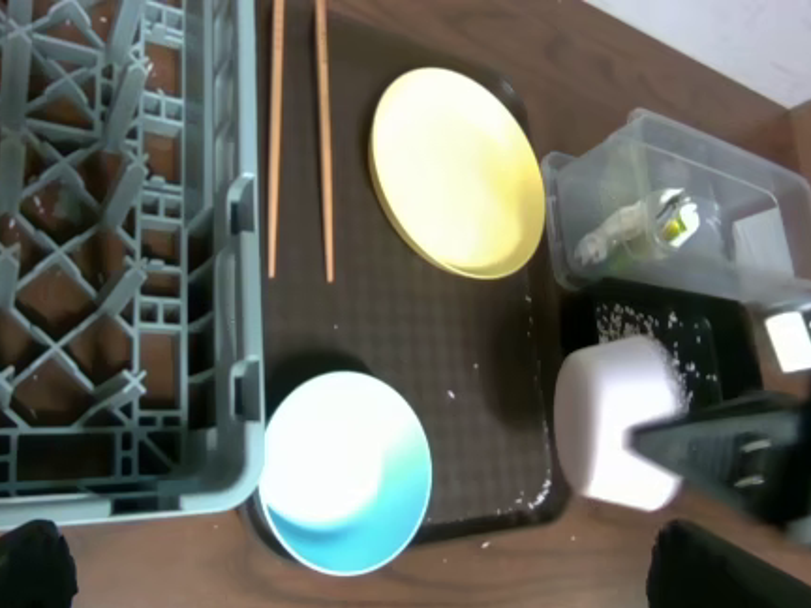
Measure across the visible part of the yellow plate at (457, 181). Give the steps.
Physical size ≈ 18.4 cm
Edges: (405, 74), (505, 274)
Size in pixels = √((505 − 405)² + (274 − 74)²) = 224 px
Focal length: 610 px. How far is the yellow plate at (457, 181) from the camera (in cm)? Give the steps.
Depth = focal length × physical size ÷ size in pixels = 610 × 18.4 ÷ 224 = 50.1 cm
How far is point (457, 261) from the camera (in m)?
0.503
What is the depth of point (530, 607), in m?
0.482
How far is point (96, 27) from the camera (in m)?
0.374
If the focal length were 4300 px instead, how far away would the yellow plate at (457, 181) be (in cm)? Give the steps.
Depth = focal length × physical size ÷ size in pixels = 4300 × 18.4 ÷ 224 = 353.2 cm
